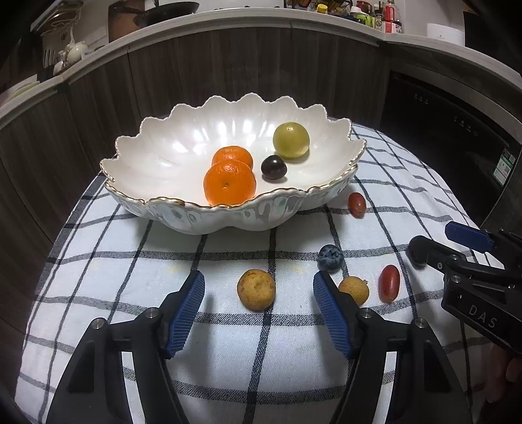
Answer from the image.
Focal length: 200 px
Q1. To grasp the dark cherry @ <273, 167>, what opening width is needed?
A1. About 3 cm, judging by the image.

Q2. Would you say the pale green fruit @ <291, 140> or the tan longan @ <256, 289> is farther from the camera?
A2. The pale green fruit.

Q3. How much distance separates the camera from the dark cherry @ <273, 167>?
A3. I'd estimate 20 cm.

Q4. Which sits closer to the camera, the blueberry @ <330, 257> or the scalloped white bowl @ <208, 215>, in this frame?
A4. Going with the scalloped white bowl.

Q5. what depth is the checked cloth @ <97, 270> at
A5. I'd say 14 cm.

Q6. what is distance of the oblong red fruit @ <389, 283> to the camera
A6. Its depth is about 12 cm.

